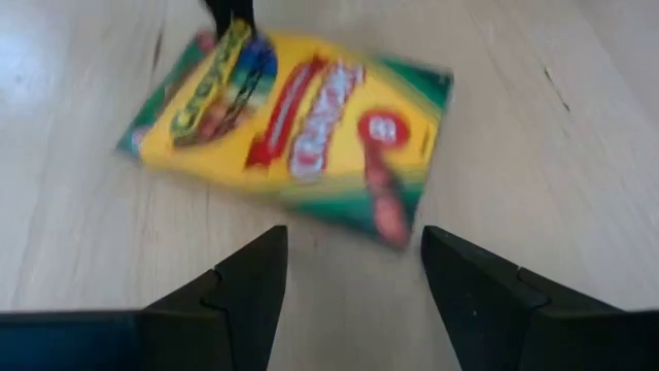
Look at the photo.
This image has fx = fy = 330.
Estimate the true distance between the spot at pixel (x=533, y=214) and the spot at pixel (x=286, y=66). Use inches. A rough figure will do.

4

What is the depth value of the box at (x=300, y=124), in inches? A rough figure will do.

4

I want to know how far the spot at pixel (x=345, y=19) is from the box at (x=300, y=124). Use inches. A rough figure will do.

3

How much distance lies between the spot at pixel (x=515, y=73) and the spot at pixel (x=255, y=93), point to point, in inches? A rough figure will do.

4

